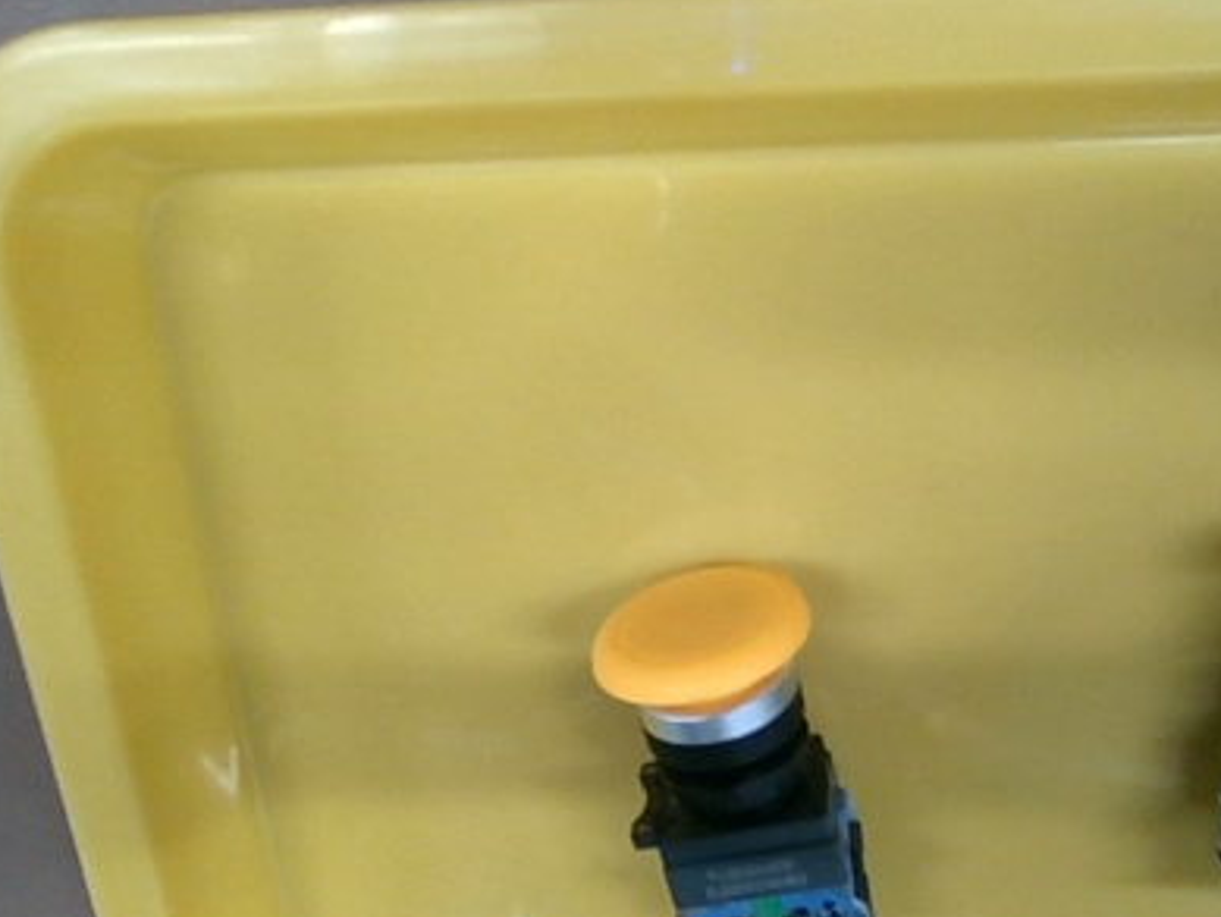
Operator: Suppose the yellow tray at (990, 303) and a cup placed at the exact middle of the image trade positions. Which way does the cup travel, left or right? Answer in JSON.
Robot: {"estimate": "right"}
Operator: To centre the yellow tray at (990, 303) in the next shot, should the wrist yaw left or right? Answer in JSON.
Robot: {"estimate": "right"}
